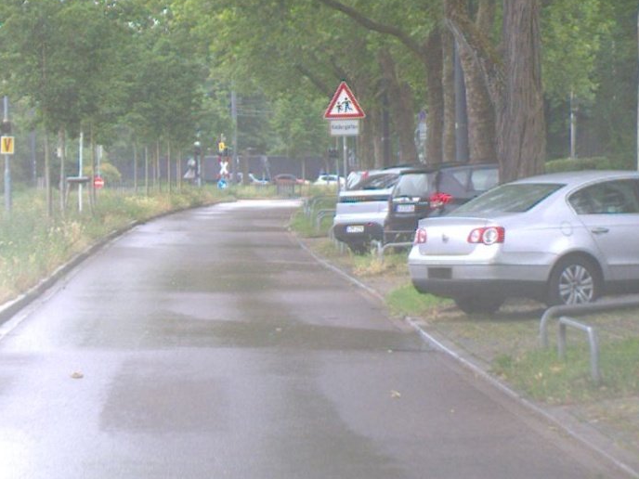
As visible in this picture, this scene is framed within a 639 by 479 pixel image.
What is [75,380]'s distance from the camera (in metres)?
23.2

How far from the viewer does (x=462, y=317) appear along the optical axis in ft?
109

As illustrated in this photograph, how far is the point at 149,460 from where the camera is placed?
16.8 m

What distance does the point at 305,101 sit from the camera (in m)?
63.9

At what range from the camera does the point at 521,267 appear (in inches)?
1278

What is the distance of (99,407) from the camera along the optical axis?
20.3m

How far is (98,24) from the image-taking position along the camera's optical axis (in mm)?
64653

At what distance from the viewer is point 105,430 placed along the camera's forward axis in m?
18.8

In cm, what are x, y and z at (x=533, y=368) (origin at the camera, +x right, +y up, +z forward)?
(165, -99, 2463)

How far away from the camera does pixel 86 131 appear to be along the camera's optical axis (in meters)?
72.1
